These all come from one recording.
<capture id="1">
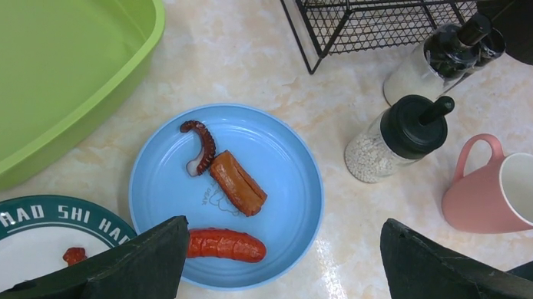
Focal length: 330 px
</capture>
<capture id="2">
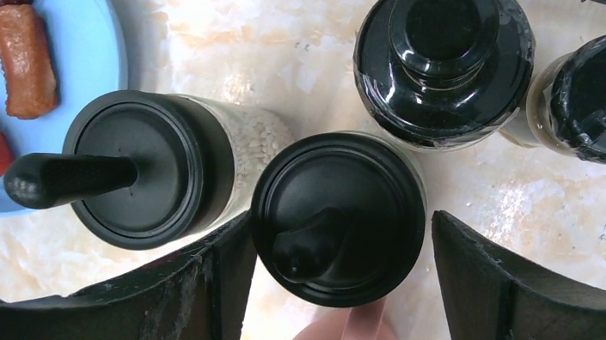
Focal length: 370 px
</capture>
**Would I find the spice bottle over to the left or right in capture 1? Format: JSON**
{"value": "right"}

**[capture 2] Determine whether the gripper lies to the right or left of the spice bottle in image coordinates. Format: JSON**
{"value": "right"}

